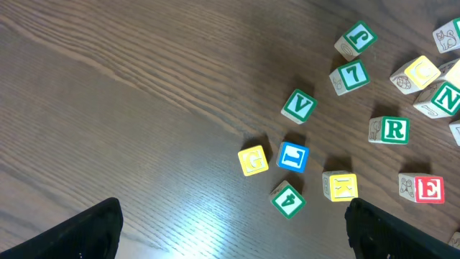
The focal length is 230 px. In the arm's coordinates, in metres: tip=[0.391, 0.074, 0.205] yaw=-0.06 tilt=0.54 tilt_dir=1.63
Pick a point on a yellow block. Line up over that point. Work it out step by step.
Yellow block: at (251, 155)
Going straight down, the gripper lands at: (241, 170)
Error right in the image ≈ 0.013 m
Error up in the image ≈ 0.017 m
Image right, in the arm's axes = (cos(yaw), sin(yaw)) = (cos(-0.06), sin(-0.06)) = (0.998, -0.060)
Image up, in the arm's axes = (-sin(yaw), cos(yaw)) = (0.060, 0.998)
Move = error right · image right + error up · image up = 0.013 · (0.998, -0.060) + 0.017 · (0.060, 0.998) = (0.014, 0.016) m
Target = tip + move = (0.391, 0.074) + (0.014, 0.016) = (0.405, 0.090) m
Length of the move = √(0.014² + 0.016²) = 0.021 m
Lined up before moving (within 0.02 m)? 0.021 ≥ 0.02, so no
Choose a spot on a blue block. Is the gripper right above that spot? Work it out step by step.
Blue block: at (292, 155)
Going straight down, the gripper lands at: (241, 170)
Error right in the image ≈ 0.060 m
Error up in the image ≈ 0.018 m
Image right, in the arm's axes = (cos(yaw), sin(yaw)) = (cos(-0.06), sin(-0.06)) = (0.998, -0.060)
Image up, in the arm's axes = (-sin(yaw), cos(yaw)) = (0.060, 0.998)
Move = error right · image right + error up · image up = 0.060 · (0.998, -0.060) + 0.018 · (0.060, 0.998) = (0.061, 0.014) m
Target = tip + move = (0.391, 0.074) + (0.061, 0.014) = (0.452, 0.088) m
Length of the move = √(0.061² + 0.014²) = 0.063 m
Lined up (within 0.02 m)? 0.063 ≥ 0.02, so no
